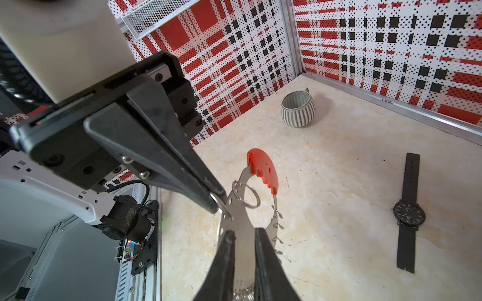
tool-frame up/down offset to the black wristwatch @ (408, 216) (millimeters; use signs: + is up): -142
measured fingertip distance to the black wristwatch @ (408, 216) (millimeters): 354
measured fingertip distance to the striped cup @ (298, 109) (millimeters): 444
